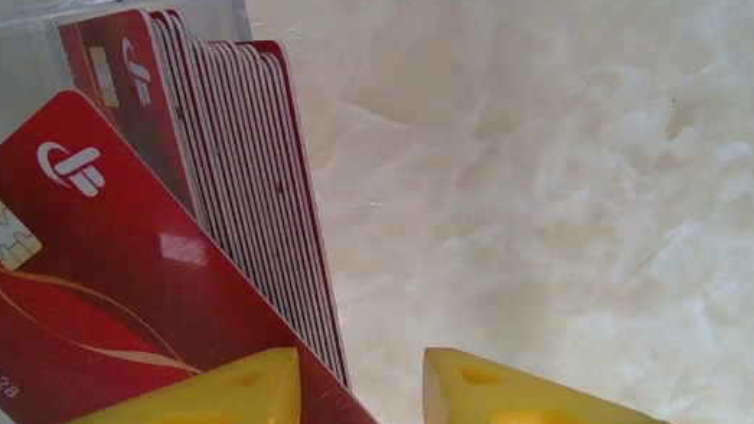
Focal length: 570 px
In the tool frame, the red credit card at [59, 277] is offset from the fingertips by 5 cm left, 2 cm up and 1 cm forward.
